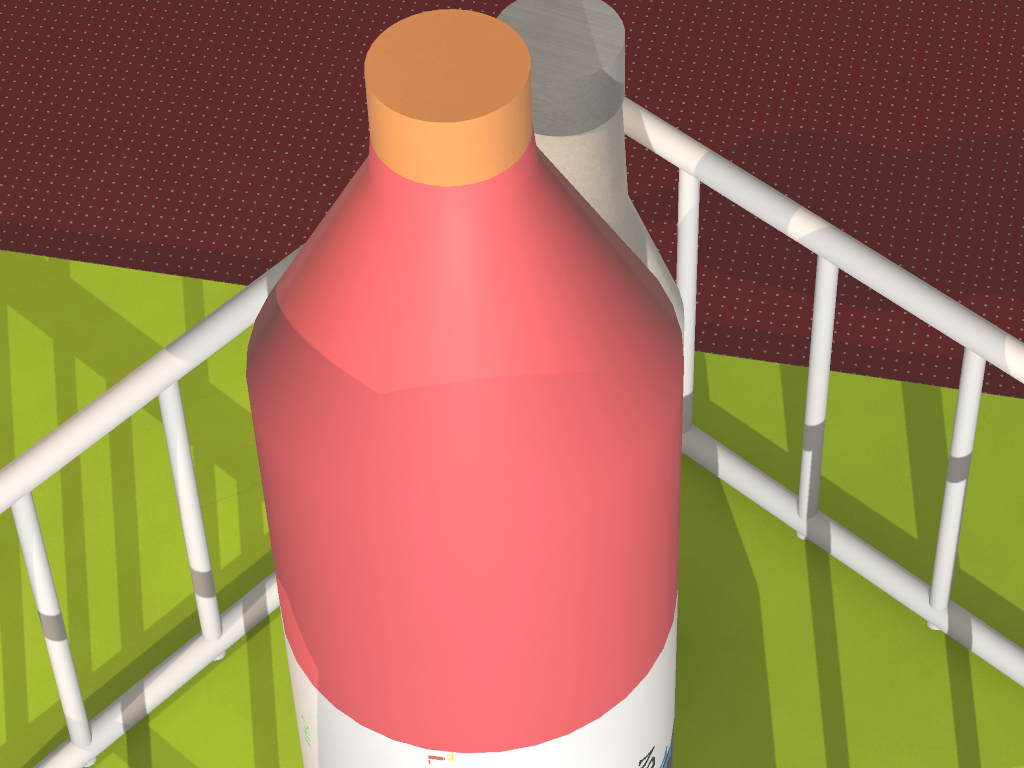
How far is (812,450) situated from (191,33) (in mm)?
1265

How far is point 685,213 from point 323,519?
0.246 m

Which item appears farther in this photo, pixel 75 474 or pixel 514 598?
pixel 75 474

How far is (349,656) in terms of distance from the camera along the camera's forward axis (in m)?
0.586

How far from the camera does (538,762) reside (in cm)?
60.4

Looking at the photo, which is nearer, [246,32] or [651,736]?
[651,736]

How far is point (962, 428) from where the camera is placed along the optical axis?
2.423ft

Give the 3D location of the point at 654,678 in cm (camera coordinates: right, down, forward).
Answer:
(3.1, 6.4, 61.6)

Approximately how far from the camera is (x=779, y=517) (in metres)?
0.827

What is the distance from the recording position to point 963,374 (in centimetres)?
72.4

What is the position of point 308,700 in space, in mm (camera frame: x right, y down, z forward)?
(-45, 69, 620)

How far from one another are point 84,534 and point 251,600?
63 millimetres

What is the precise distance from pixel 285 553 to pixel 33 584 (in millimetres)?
158

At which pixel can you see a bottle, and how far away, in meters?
(470, 440), 0.533 meters

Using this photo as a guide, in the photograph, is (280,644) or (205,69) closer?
(280,644)

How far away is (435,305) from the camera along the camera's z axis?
20.62 inches

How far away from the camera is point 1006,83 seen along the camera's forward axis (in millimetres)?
1939

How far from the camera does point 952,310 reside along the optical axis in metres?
0.715
